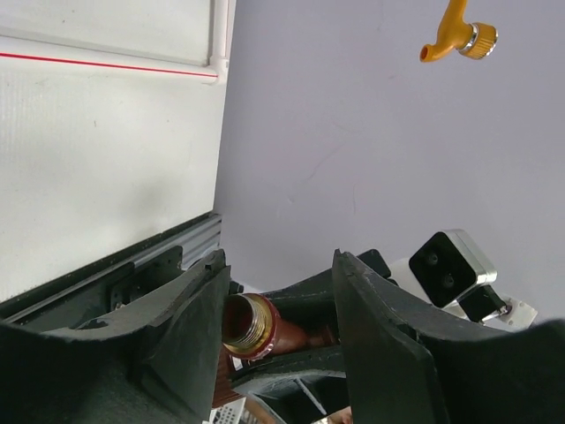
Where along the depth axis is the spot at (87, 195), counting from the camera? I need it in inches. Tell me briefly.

The spot at (87, 195) has a depth from the camera of 15.5 in.

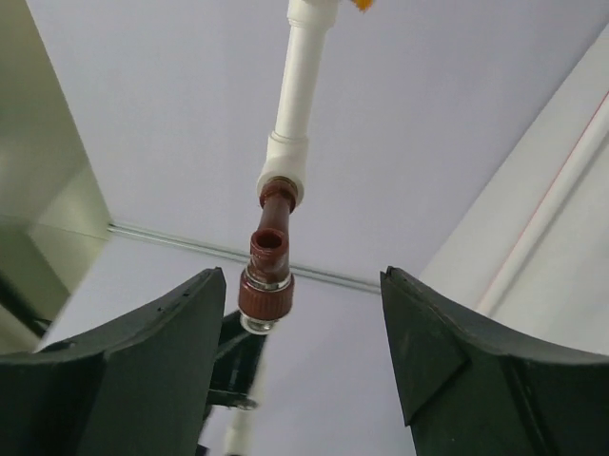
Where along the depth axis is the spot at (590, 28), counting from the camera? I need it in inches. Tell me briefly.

The spot at (590, 28) has a depth from the camera of 20.8 in.

